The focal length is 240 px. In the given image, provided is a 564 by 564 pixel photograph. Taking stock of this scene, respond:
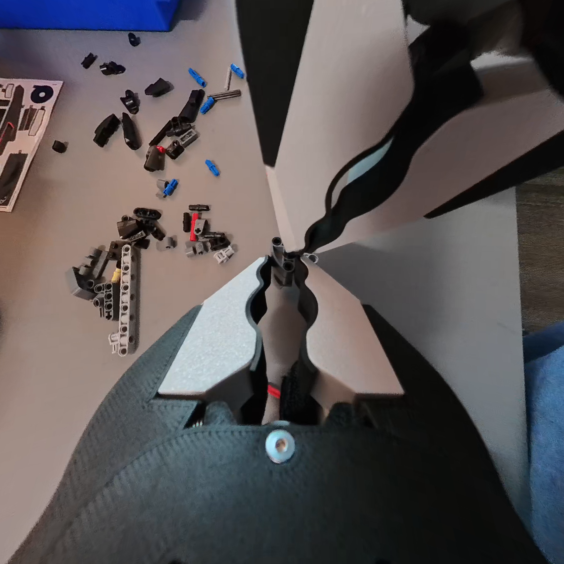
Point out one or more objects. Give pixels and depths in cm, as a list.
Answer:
- dark grey connector (282, 261): 13.7 cm

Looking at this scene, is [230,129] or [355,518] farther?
[230,129]

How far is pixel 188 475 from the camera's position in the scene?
45 mm

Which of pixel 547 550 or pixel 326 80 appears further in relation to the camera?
pixel 547 550

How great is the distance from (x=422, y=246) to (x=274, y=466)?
17.8 cm

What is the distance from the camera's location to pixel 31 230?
0.214 metres

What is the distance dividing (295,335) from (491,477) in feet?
0.418

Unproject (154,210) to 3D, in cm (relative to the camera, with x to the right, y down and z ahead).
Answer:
(-10.8, -6.1, 20.0)

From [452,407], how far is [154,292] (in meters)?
0.196

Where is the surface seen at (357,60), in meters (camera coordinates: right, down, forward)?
(0.015, -0.043, 0.046)

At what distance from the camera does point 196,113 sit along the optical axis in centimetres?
22.2

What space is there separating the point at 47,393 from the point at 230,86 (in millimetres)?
305

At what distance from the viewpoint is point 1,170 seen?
232 millimetres

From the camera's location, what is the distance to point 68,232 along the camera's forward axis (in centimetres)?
20.9

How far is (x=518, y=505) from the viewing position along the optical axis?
13.7 centimetres

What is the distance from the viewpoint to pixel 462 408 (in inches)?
2.35

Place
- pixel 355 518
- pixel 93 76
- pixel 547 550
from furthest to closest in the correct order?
pixel 93 76 → pixel 547 550 → pixel 355 518

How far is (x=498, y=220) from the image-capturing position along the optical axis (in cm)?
17.3
